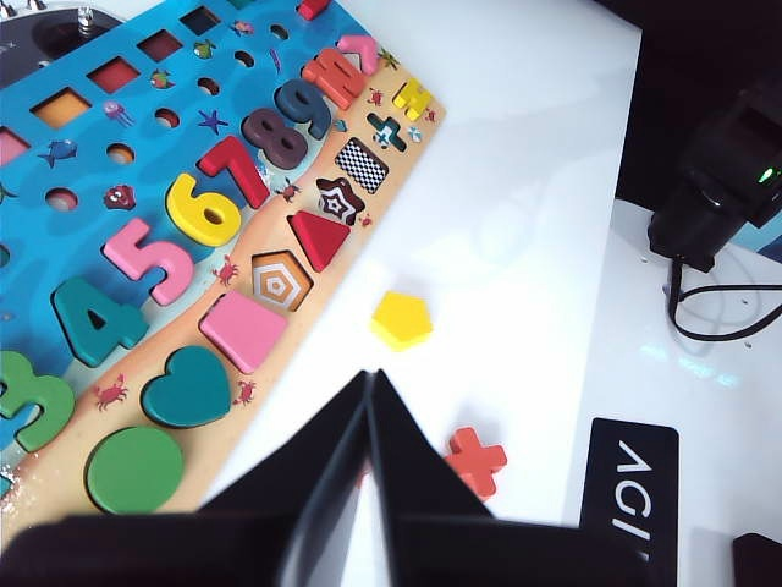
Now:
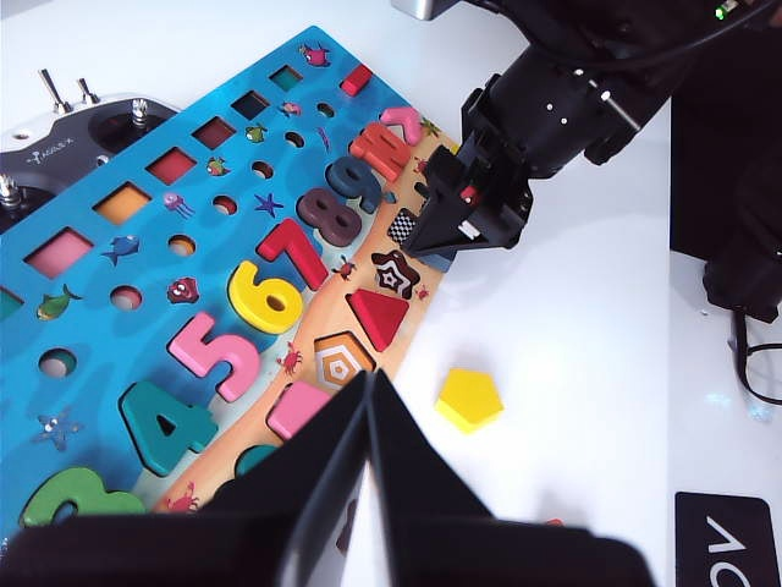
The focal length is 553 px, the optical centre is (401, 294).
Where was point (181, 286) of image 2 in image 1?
[118, 193]
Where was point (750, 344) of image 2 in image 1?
[683, 289]
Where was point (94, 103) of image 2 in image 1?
[40, 9]
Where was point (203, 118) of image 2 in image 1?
[149, 29]
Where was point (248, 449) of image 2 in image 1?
[179, 349]
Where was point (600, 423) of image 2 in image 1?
[525, 349]
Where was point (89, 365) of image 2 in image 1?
[22, 259]
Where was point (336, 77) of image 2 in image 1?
[294, 0]
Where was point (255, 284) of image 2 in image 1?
[193, 196]
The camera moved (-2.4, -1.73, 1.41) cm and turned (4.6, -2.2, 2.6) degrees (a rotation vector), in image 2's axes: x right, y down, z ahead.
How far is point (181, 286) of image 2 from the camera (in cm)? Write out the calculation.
Same point in image 1: (118, 193)
Lens distortion: small
With the camera's turn undone = (118, 193) rotated by (-4.6, 2.2, -2.6) degrees = (144, 252)
Shift in x = 144 - 181 = -37 px
Pixels from centre = 144 - 401 = -257 px
Depth = (focal length * move right - pixels from centre * move ahead) / shift = (553 * (-2.4) - (-257) * 1.41) / (-37) = (-1327.2 - (-362.37)) / (-37) = -964.83 / (-37) = 26.1 cm
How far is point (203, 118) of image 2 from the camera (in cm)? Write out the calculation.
Same point in image 1: (149, 29)
Lens distortion: small
With the camera's turn undone = (149, 29) rotated by (-4.6, 2.2, -2.6) degrees = (172, 96)
Shift in x = 172 - 203 = -31 px
Pixels from centre = 172 - 401 = -229 px
Depth = (focal length * move right - pixels from centre * move ahead) / shift = (553 * (-2.4) - (-229) * 1.41) / (-31) = (-1327.2 - (-322.89)) / (-31) = -1004.31 / (-31) = 32.4 cm
